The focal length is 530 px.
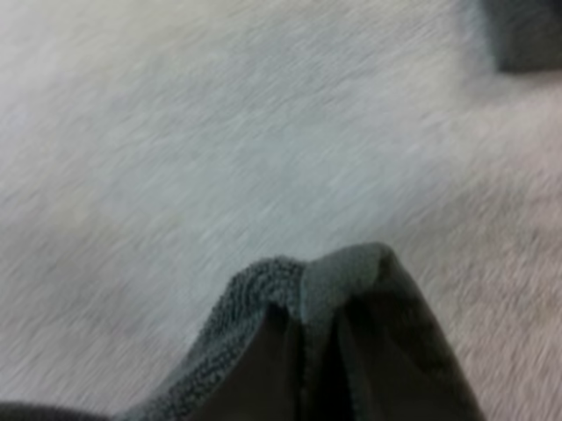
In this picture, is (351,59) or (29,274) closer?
(351,59)

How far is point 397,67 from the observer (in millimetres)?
241

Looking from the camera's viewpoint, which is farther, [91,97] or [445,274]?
[91,97]

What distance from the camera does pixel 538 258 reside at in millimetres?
197

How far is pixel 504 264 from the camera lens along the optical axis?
0.201 m

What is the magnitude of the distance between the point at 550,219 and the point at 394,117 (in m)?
0.077

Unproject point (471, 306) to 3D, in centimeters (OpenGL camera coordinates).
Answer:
(6.9, -3.3, -20.3)

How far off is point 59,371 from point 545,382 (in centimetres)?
23.6

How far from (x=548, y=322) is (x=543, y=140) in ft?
0.224

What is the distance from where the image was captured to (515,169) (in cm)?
20.8

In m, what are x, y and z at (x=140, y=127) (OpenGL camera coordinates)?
(-0.084, 0.052, -0.305)

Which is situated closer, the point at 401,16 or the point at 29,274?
the point at 401,16

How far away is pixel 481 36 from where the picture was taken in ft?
0.741

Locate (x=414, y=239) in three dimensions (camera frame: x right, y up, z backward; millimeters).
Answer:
(52, -8, -219)

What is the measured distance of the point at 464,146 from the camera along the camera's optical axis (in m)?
0.219

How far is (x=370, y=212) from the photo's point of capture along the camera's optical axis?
0.230 meters

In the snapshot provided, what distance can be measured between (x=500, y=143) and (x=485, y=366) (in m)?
0.086

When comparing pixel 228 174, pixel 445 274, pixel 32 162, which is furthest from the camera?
pixel 32 162

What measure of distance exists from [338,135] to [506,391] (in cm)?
12.6

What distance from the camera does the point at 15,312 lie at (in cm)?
31.6

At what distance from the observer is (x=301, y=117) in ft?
0.845

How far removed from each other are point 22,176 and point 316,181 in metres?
0.206

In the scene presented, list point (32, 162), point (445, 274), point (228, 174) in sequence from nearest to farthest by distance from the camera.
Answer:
point (445, 274)
point (228, 174)
point (32, 162)
